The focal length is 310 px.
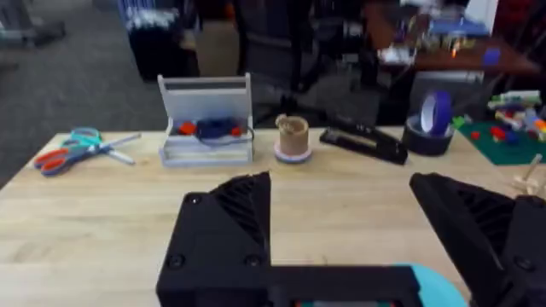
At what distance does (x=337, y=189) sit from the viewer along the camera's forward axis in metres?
0.570

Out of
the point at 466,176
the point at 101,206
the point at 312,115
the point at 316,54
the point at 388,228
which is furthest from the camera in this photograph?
the point at 312,115

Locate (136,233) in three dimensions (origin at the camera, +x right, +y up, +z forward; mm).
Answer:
(-213, -122, 495)

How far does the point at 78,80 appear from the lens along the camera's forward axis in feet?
10.826

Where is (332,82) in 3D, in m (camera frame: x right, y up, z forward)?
(0.604, 0.728, 3.040)

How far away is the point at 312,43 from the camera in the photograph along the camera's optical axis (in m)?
1.968

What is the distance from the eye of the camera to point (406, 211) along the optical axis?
524mm

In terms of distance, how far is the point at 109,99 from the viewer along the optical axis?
2920 millimetres

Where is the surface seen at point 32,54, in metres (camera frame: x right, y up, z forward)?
(-3.097, 1.336, 4.046)

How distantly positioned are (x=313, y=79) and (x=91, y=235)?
70.44 inches

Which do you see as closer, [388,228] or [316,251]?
[316,251]

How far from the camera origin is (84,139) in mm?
699

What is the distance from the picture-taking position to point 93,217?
0.521m

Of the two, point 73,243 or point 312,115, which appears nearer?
point 73,243

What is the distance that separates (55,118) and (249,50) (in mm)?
1827

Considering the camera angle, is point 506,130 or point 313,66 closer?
point 506,130

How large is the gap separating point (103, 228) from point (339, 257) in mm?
375

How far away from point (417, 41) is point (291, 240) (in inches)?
53.74

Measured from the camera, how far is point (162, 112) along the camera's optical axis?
8.854 ft

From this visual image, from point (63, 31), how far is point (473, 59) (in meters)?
5.623

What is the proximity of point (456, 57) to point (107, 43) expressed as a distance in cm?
442.1

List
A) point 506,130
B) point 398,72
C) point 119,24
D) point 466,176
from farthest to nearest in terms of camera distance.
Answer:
point 119,24 > point 398,72 > point 506,130 > point 466,176

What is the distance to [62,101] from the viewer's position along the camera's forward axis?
9.517ft
